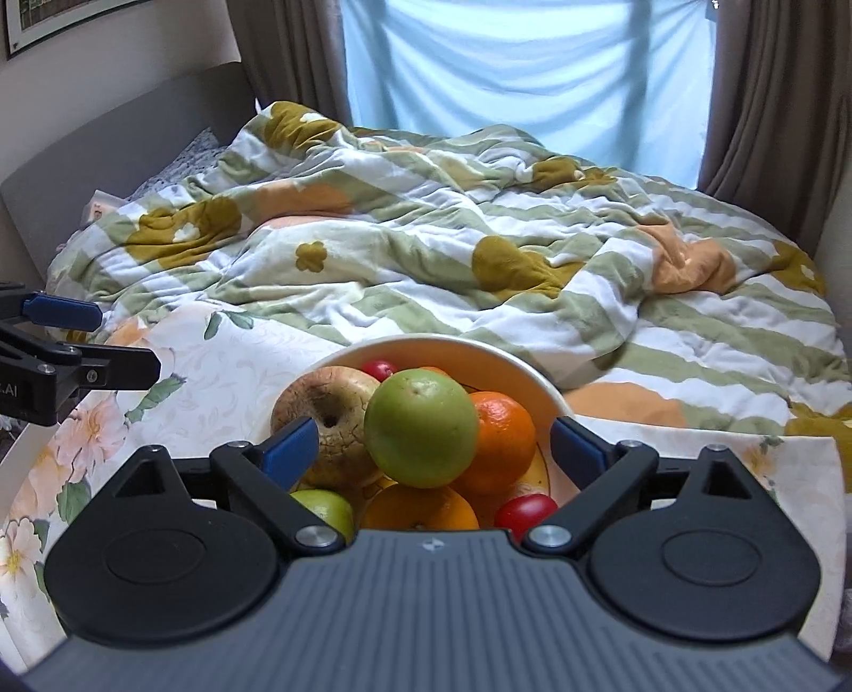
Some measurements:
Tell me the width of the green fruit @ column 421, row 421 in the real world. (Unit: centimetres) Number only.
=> 4.9
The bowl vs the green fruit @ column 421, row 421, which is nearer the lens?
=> green fruit
